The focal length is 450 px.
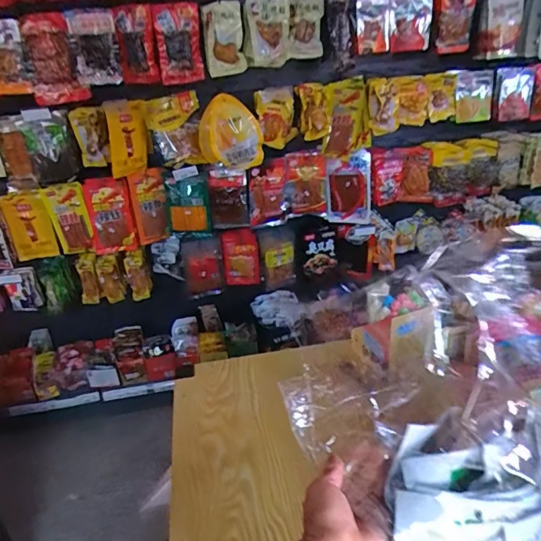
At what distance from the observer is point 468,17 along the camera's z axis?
166.2cm

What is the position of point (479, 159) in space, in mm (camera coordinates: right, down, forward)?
(912, -483, 1977)

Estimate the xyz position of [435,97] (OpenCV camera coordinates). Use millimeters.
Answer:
(665, -697, 1827)

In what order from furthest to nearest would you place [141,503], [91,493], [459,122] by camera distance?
[459,122], [91,493], [141,503]

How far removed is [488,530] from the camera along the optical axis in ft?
1.334

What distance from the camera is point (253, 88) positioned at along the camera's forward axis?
1.710m

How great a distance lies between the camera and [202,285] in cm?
198.5

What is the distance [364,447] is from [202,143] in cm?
143.9

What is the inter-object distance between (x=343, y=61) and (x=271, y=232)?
70.7 centimetres

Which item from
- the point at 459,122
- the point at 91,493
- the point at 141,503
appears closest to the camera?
the point at 141,503

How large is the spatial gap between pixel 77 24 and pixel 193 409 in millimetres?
1352

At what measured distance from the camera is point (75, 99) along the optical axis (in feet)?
5.117

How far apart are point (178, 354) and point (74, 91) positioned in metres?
1.090

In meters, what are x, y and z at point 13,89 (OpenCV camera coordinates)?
(-0.879, -0.619, 1.551)

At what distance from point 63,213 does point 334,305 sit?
1.219m

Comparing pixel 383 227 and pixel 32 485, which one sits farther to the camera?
pixel 383 227

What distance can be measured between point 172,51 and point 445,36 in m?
1.000

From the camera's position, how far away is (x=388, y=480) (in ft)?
1.489

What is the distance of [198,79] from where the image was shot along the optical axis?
65.39 inches

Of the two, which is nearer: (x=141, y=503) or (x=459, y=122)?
(x=141, y=503)

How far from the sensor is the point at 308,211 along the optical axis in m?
1.904

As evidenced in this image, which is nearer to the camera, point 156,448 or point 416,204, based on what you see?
point 156,448

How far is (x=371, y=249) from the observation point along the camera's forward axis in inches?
80.15
